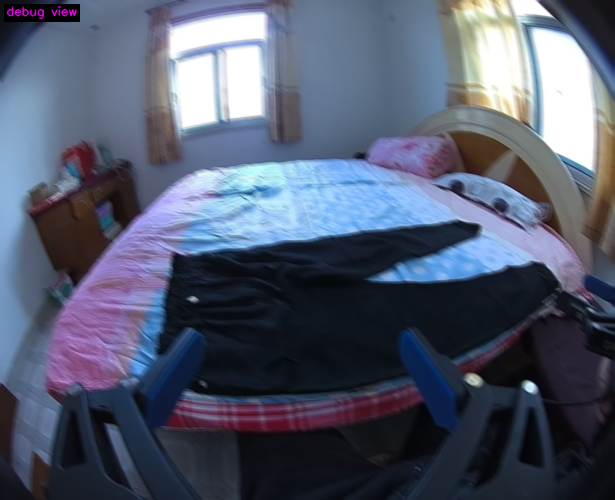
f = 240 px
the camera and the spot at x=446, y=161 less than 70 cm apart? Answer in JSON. {"answer": false}
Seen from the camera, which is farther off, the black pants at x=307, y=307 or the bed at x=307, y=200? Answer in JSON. {"answer": "bed"}
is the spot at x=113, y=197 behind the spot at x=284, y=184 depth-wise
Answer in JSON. {"answer": true}
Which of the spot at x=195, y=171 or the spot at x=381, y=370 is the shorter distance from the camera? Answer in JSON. {"answer": "spot at x=381, y=370"}
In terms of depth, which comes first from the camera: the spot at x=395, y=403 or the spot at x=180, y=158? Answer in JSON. {"answer": "spot at x=395, y=403"}
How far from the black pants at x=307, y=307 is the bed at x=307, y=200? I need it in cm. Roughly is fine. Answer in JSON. {"answer_cm": 56}
